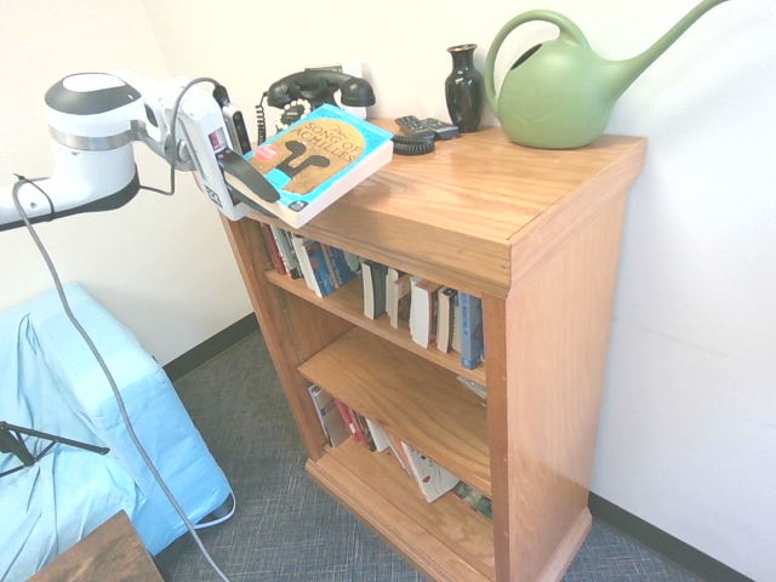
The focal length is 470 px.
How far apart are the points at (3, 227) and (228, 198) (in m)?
0.266
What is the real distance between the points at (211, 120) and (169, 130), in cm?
7.7
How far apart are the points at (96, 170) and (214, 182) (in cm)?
15.3
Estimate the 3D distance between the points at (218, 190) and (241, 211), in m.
0.051
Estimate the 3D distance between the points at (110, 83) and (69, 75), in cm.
4.9
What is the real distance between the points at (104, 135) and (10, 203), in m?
0.138
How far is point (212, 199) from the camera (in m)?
0.714
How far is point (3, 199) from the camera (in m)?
0.569
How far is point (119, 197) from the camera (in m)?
0.677
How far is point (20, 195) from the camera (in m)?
0.592
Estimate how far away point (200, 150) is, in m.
0.607
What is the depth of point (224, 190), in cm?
65.7
